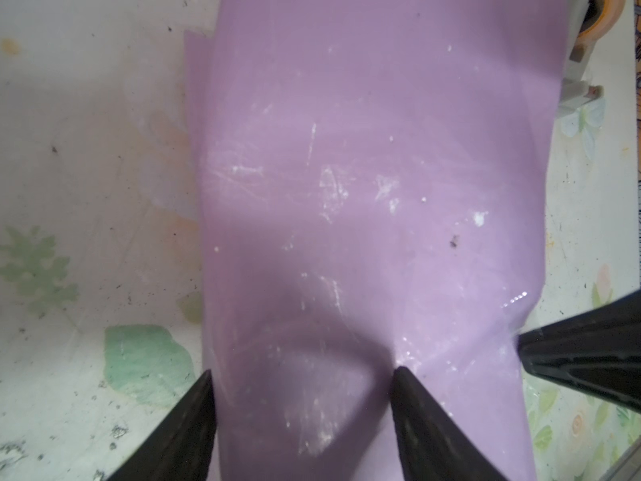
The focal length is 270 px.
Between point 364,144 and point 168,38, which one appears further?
point 168,38

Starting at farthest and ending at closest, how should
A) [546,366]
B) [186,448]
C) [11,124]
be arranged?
[546,366], [11,124], [186,448]

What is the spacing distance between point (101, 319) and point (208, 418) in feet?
0.240

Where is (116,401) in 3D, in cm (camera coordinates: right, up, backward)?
(-9.3, -6.8, -12.0)

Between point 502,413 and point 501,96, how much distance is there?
118mm

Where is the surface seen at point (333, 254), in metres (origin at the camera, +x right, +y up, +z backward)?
(0.003, -0.003, -0.076)

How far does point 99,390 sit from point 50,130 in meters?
0.106

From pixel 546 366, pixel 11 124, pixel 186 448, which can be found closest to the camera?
pixel 186 448

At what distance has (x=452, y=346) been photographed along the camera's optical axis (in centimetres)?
10.2

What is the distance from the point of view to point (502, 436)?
0.121m

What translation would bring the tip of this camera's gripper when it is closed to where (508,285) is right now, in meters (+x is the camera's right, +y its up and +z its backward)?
(0.078, 0.032, -0.013)

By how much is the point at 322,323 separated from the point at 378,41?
0.253 ft

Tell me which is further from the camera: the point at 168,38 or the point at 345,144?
the point at 168,38

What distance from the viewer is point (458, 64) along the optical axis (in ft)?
0.295

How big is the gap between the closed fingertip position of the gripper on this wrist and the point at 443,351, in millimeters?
51

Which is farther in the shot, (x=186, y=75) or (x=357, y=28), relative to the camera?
(x=186, y=75)

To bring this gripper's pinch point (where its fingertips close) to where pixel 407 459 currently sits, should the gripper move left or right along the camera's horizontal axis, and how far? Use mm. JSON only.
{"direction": "right", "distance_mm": 32}

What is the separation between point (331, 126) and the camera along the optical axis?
7.1 centimetres

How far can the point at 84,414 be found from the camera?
114 millimetres

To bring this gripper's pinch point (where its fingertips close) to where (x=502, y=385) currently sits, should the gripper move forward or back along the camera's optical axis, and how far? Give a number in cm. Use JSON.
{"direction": "forward", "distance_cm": 2.3}

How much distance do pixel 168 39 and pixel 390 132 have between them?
122 millimetres

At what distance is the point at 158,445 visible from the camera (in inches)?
2.47

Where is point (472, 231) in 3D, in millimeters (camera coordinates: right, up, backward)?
(51, 3, -95)

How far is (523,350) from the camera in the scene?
125 millimetres

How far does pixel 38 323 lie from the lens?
0.348 ft

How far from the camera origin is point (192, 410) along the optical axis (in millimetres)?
74

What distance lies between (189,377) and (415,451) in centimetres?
10.7
